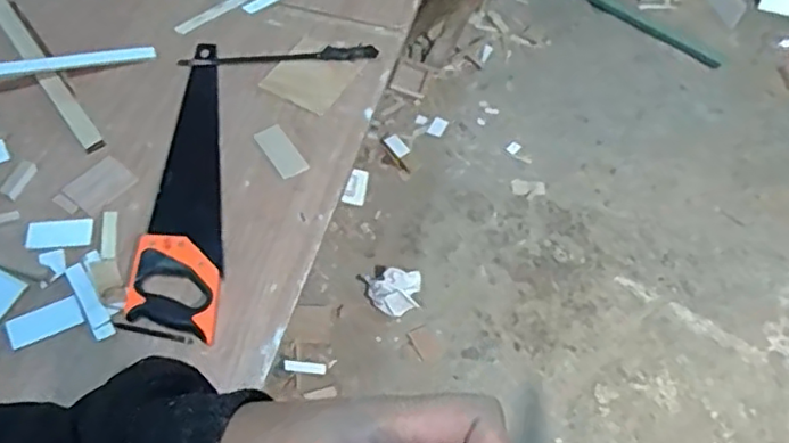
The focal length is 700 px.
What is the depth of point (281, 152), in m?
1.020
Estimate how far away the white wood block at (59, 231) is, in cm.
95.8
